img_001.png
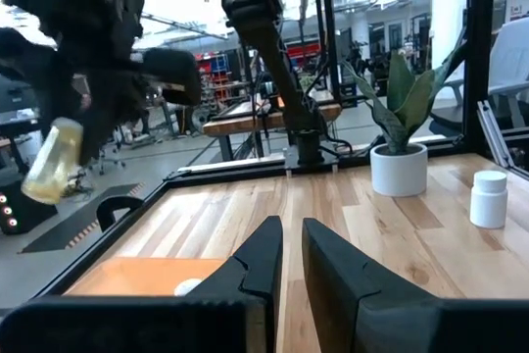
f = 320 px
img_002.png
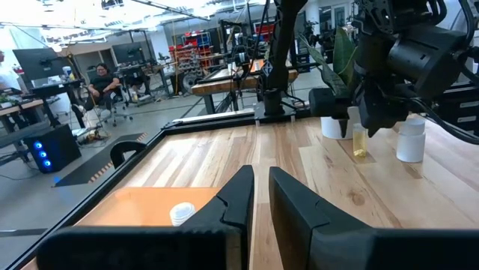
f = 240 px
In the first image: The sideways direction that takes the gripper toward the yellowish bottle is left.
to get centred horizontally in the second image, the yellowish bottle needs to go left.
